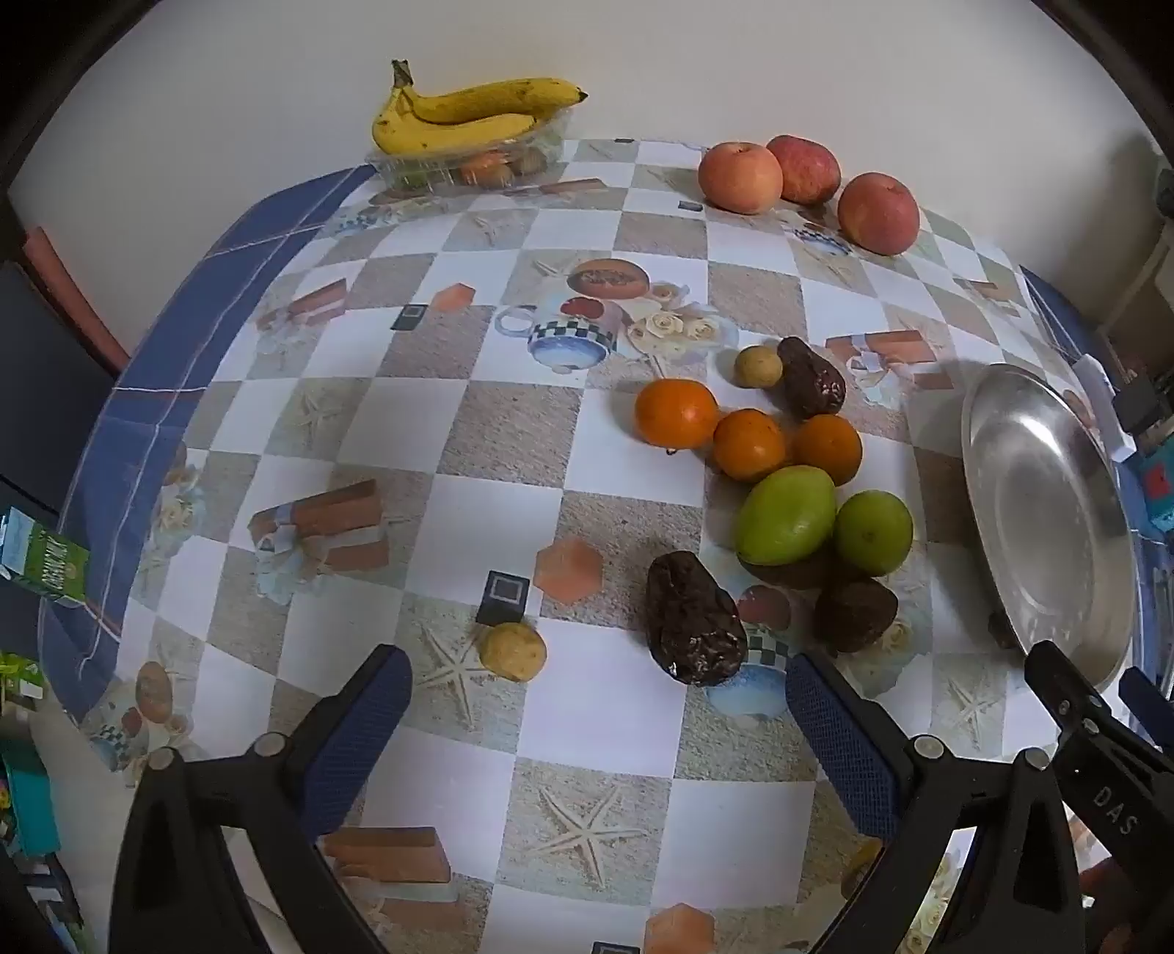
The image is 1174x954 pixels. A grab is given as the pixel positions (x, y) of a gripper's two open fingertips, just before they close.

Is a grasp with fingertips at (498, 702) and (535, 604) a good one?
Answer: Yes

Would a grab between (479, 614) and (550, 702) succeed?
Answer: Yes

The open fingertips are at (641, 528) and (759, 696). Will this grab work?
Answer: Yes

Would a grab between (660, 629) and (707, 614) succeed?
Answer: No

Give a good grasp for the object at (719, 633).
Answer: [[618, 643], [745, 600]]

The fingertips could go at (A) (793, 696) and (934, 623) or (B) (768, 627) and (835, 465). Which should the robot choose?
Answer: B

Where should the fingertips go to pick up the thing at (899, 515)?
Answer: [[755, 609], [849, 482]]

